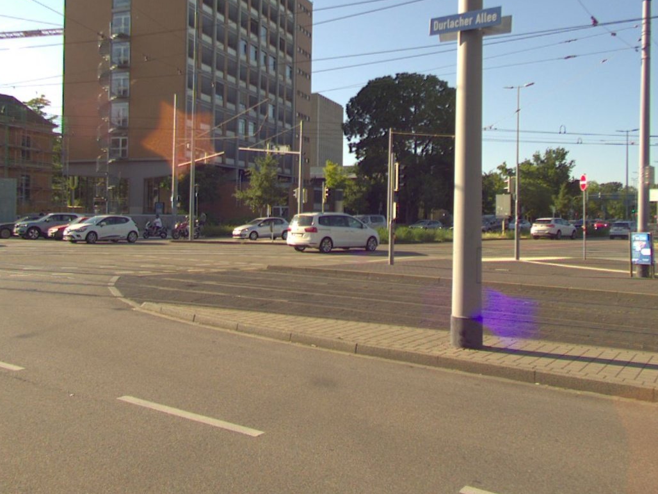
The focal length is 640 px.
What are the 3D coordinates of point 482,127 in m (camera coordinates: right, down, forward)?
(1.77, -1.35, 7.58)

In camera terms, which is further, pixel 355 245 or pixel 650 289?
pixel 355 245

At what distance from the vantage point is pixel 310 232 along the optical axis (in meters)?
26.8

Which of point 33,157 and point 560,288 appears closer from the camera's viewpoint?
point 560,288

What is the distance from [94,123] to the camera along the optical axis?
75.5m

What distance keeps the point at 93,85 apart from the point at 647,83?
229 feet

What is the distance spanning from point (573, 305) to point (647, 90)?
30.0 feet

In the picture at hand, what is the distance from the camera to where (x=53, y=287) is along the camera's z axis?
13.7 metres

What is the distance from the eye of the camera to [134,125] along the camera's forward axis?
73.6 metres

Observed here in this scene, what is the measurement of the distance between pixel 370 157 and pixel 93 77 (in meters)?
35.8

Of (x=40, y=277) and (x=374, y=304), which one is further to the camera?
(x=40, y=277)

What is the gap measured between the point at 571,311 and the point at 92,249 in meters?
21.4

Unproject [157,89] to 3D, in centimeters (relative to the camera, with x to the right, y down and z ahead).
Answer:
(-2012, -1795, 7248)

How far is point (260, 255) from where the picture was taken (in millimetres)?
25953

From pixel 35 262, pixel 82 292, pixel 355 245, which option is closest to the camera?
pixel 82 292

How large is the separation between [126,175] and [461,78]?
72290 millimetres

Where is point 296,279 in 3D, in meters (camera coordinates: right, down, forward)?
(-0.89, 0.82, 16.70)

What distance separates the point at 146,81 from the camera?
2869 inches

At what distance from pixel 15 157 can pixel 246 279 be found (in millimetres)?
56692

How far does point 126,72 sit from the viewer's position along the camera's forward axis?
73786 mm

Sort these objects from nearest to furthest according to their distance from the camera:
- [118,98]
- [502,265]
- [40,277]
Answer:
[40,277]
[502,265]
[118,98]

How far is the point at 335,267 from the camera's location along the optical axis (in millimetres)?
20326

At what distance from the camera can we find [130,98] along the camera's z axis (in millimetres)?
73696
